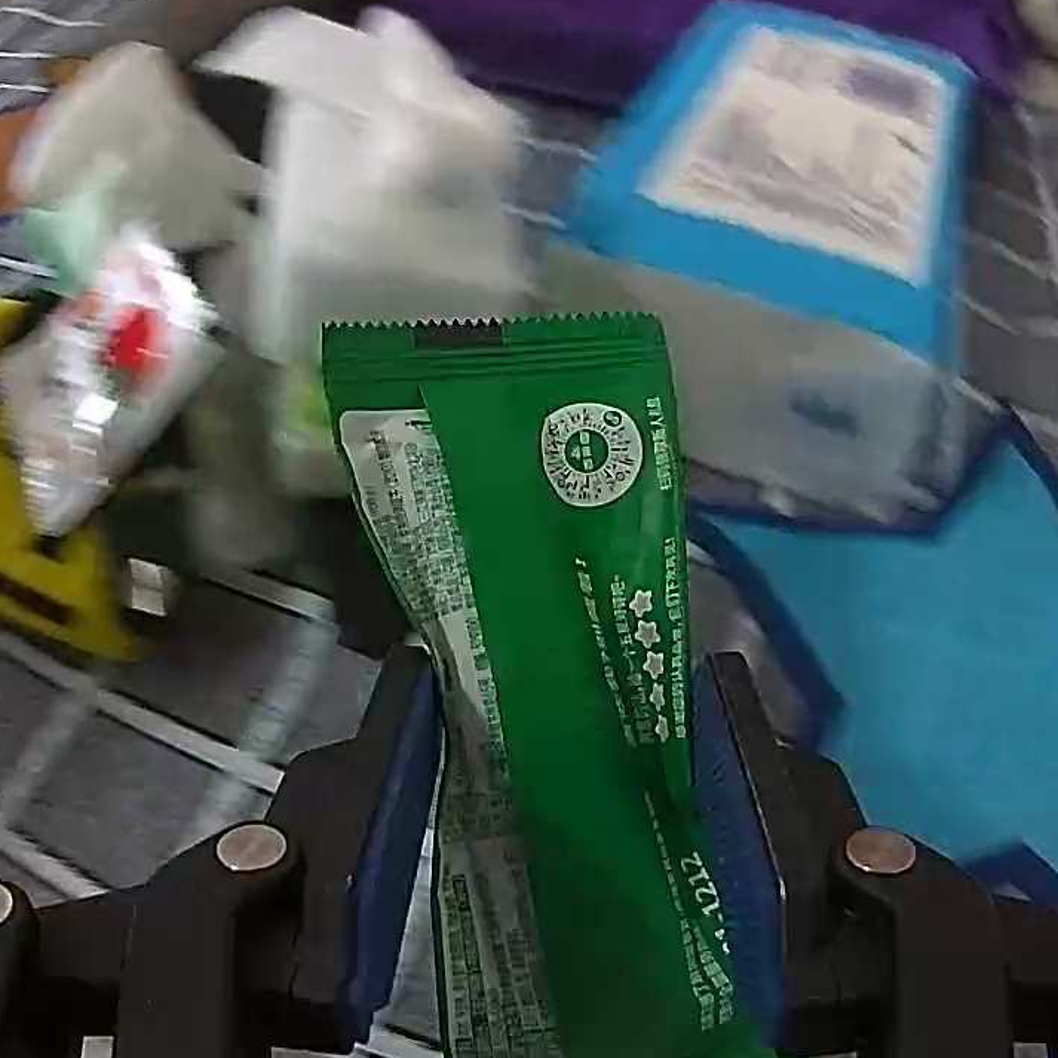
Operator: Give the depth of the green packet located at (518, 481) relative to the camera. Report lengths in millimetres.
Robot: Around 117 mm.
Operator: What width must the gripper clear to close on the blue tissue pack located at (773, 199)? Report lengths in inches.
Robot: 3.5 in, roughly.
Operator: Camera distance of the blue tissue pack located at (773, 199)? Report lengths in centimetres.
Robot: The depth is 20.1 cm.
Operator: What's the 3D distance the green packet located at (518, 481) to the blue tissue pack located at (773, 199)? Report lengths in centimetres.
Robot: 11.7 cm
